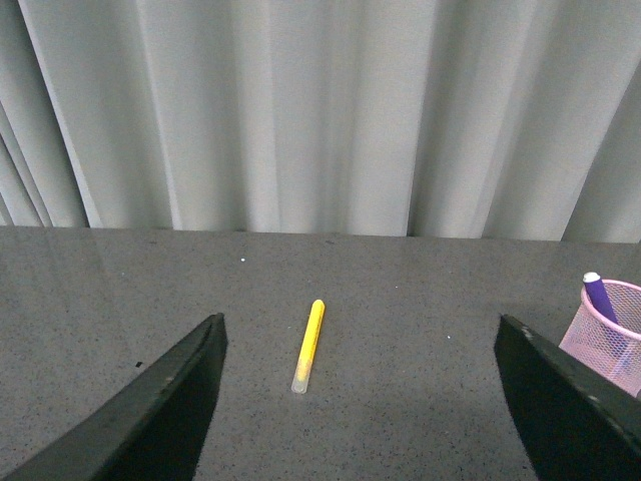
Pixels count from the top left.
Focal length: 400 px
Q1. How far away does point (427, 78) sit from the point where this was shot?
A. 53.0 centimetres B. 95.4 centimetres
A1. A

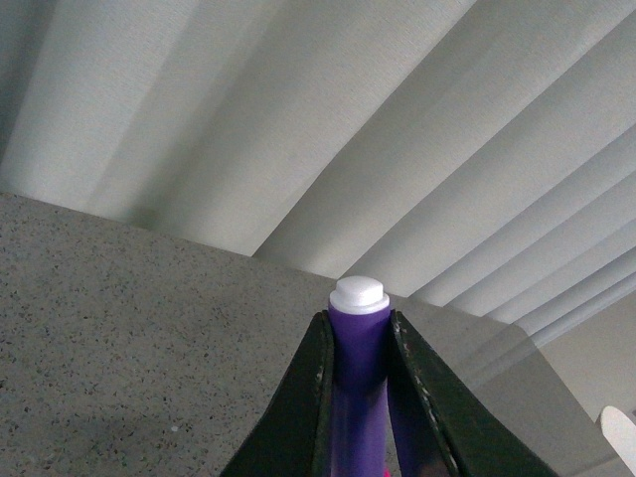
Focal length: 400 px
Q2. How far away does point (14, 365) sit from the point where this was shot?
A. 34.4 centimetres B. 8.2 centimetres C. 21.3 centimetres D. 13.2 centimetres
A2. C

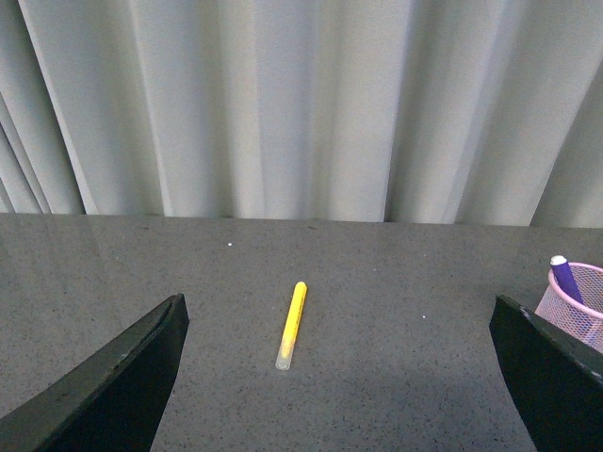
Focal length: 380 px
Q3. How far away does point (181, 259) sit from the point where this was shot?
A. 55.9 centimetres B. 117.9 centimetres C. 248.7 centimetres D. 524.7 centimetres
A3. A

